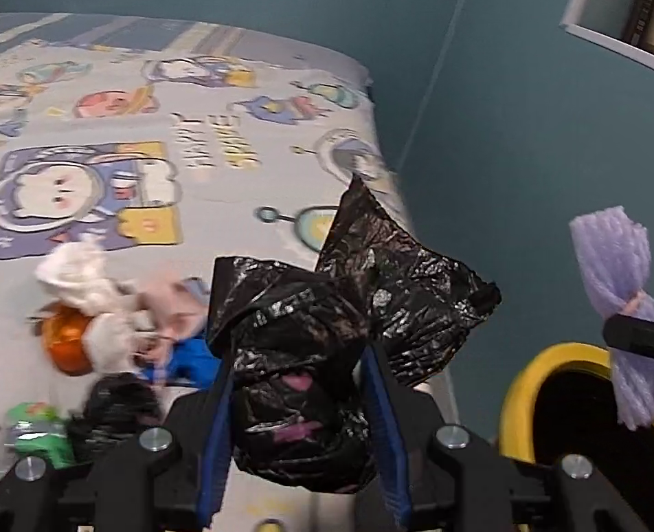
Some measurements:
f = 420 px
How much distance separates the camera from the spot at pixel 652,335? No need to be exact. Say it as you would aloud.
One hundred sixty-eight millimetres.
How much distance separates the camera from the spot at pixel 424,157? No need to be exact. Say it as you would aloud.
One thousand five hundred fifty-eight millimetres.
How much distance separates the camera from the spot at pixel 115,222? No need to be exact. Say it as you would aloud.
Four hundred thirty-five millimetres.
